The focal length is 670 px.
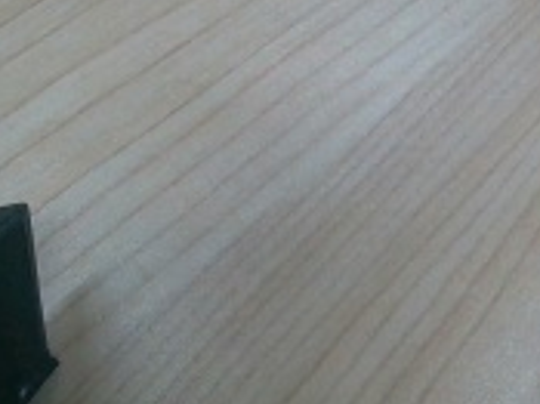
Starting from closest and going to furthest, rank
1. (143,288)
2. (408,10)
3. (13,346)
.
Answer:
(13,346), (143,288), (408,10)

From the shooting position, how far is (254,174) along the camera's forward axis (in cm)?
10.7

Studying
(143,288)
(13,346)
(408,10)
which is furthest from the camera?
(408,10)

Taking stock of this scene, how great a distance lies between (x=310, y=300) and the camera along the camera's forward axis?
9.7 centimetres

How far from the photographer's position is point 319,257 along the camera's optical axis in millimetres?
100

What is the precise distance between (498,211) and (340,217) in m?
0.025

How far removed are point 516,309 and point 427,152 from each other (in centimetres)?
2.9

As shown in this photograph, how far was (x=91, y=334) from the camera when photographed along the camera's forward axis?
0.096 meters

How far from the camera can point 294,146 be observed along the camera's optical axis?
0.357 ft

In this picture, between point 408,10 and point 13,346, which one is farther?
point 408,10

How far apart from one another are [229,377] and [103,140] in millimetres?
45

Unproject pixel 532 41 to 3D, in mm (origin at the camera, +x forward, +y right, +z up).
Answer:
(116, 47, 28)

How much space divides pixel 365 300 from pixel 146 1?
0.224 ft

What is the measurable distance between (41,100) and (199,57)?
0.090 ft

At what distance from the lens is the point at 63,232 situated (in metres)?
0.104

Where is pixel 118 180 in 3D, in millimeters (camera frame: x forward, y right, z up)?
(107, -24, 3)

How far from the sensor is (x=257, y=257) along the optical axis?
101mm

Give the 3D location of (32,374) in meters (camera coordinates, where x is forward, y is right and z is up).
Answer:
(0.086, -0.030, -0.022)

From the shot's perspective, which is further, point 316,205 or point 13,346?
point 316,205

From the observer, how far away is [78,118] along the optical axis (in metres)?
0.113

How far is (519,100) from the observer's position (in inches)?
4.38

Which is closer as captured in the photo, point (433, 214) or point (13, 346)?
point (13, 346)

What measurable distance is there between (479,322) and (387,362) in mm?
15
